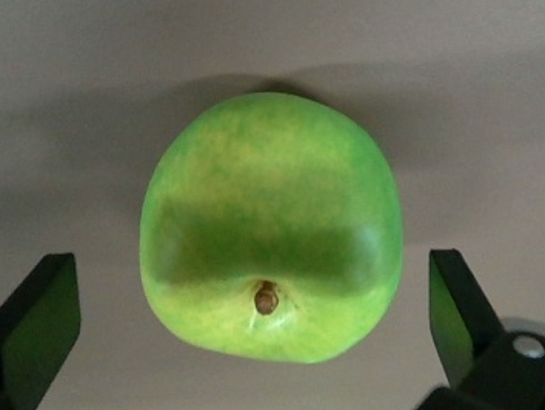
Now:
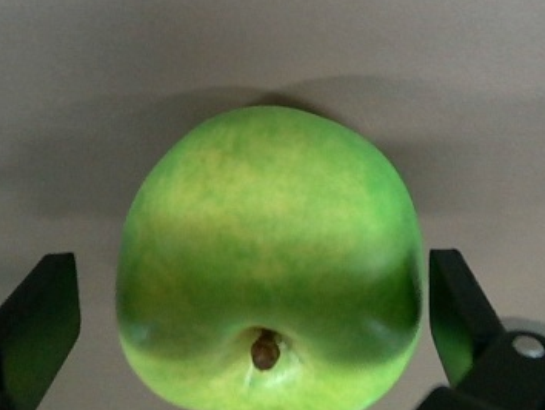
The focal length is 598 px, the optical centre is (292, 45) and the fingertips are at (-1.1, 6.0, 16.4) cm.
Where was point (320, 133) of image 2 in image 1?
[312, 116]
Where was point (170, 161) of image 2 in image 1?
[183, 141]
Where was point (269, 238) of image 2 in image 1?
[268, 207]
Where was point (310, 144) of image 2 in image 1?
[302, 126]
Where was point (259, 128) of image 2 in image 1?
[259, 113]
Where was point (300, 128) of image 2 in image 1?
[295, 113]
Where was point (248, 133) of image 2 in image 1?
[250, 117]
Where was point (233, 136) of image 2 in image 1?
[237, 120]
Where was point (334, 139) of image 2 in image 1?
[324, 121]
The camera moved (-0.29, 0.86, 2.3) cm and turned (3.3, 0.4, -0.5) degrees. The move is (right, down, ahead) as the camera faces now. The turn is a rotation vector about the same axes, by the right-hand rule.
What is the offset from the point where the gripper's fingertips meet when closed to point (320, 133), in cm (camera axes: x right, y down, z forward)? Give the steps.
Same point in image 1: (312, 116)
Lens distortion: small
With the camera's turn undone = (312, 116) rotated by (-3.3, -0.4, 0.5) degrees = (307, 151)
Disparity in y = 151 - 133 = 18 px
Pixels from centre = 151 - 45 = 106 px
Depth = (focal length × move down - pixels from centre × move ahead) / disparity = (598 × 0.86 - 106 × 2.3) / 18 = (514.28 - 243.8) / 18 = 270.48 / 18 = 15.0 cm
Right of the camera = (x - centre x) × depth / focal length = (320 - 292) × 15.0 / 598 = 0.7 cm
Down from the camera = (y - centre y) × depth / focal length = (133 - 45) × 15.0 / 598 = 2.2 cm
Offset = (right, down, depth) - fingertips = (0.7, 2.2, 15.0) - (-1.1, 6.0, 16.4) = (1.8, -3.8, -1.4) cm
If I closed now, would that point be between the fingertips? no
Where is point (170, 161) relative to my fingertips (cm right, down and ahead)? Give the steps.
Same point in image 1: (183, 141)
Lens distortion: small
With the camera's turn undone = (183, 141) rotated by (-3.3, -0.4, 0.5) degrees = (176, 176)
Disparity in y = 176 - 161 = 15 px
Pixels from centre = 176 - 45 = 131 px
Depth = (focal length × move down - pixels from centre × move ahead) / disparity = (598 × 0.86 - 131 × 2.3) / 15 = (514.28 - 301.3) / 15 = 212.98 / 15 = 14.2 cm
Right of the camera = (x - centre x) × depth / focal length = (170 - 292) × 14.2 / 598 = -2.9 cm
Down from the camera = (y - centre y) × depth / focal length = (161 - 45) × 14.2 / 598 = 2.8 cm
Offset = (right, down, depth) - fingertips = (-2.9, 2.8, 14.2) - (-1.1, 6.0, 16.4) = (-1.8, -3.2, -2.2) cm
If I closed now, would that point be between the fingertips? no
